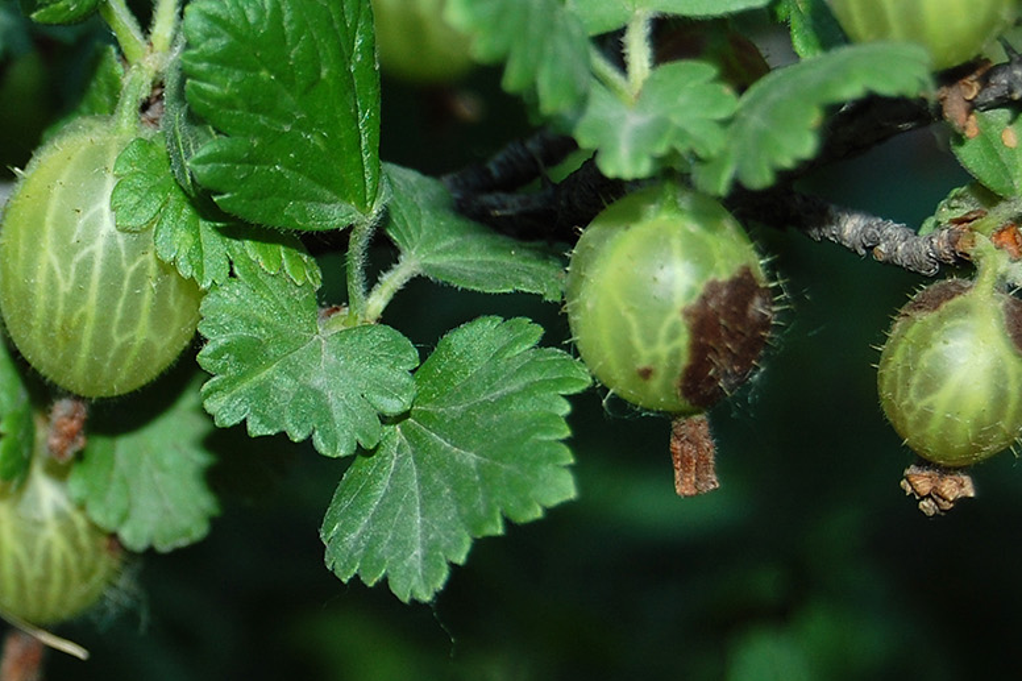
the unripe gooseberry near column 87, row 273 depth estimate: 16.2 centimeters
